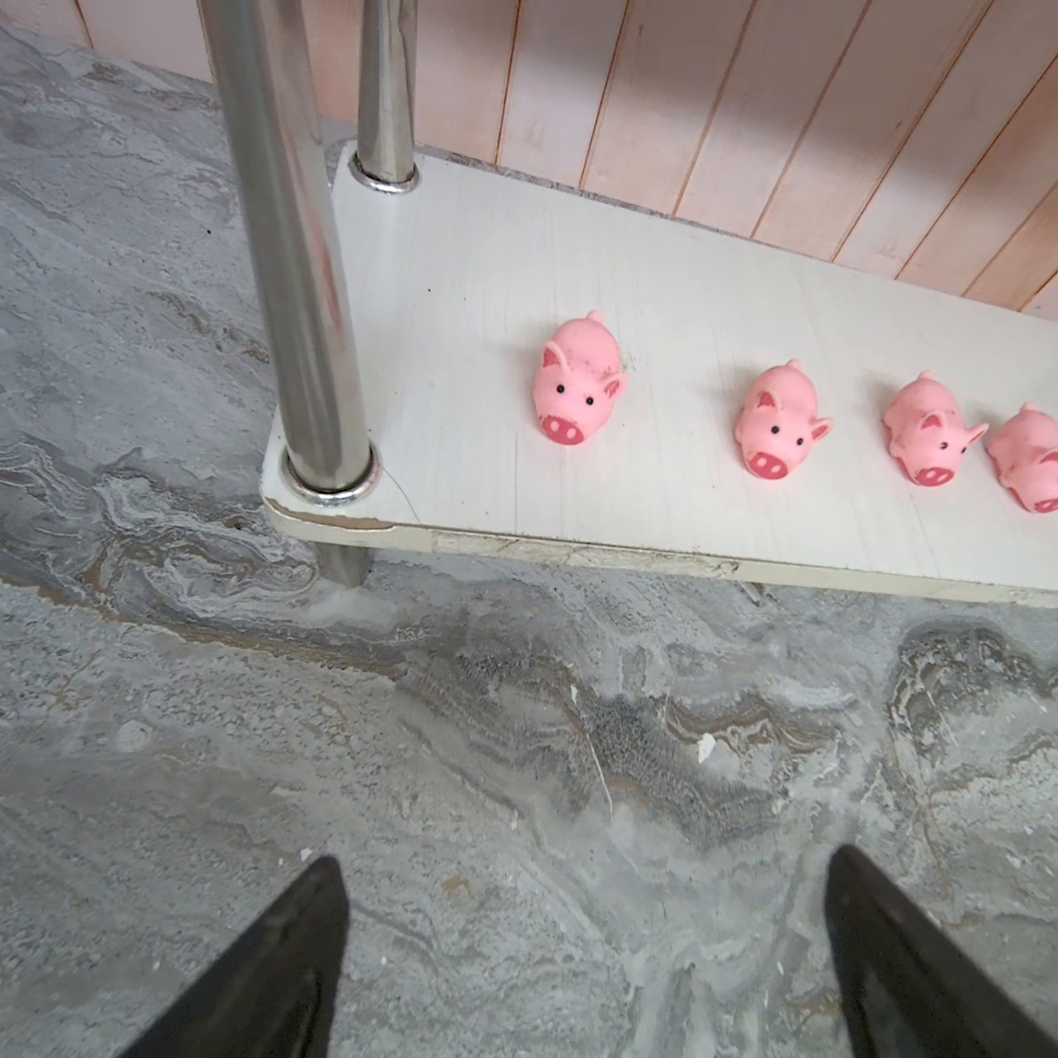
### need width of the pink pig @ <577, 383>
2.9 centimeters

